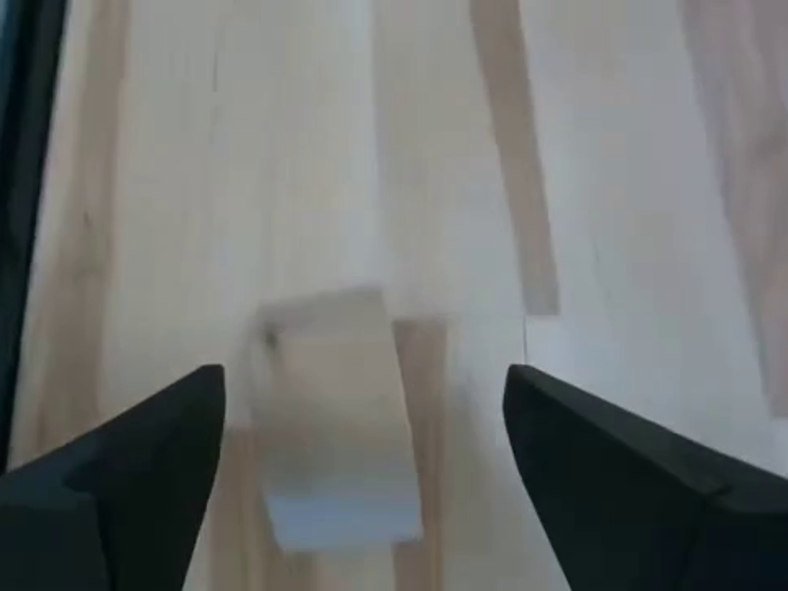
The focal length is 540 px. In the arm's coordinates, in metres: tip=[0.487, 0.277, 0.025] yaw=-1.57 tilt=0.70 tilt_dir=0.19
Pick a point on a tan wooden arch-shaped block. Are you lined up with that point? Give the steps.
Tan wooden arch-shaped block: at (337, 417)
Where the gripper would land, going straight down: (369, 390)
Error right in the image: about -0.006 m
Error up in the image: about -0.006 m
Image right, in the arm's axes = (cos(yaw), sin(yaw)) = (cos(-1.57), sin(-1.57)) = (0.001, -1.000)
Image up, in the arm's axes = (-sin(yaw), cos(yaw)) = (1.000, 0.001)
Move = error right * image right + error up * image up = -0.006 * (0.001, -1.000) + (-0.006) * (1.000, 0.001) = (-0.006, 0.006) m
Goal = tip + move = (0.487, 0.277) + (-0.006, 0.006) = (0.481, 0.283) m
Length of the move = sqrt((-0.006)^2 + 0.006^2) = 0.008 m
Lined up (within 0.02 m)? 0.008 < 0.02, so yes
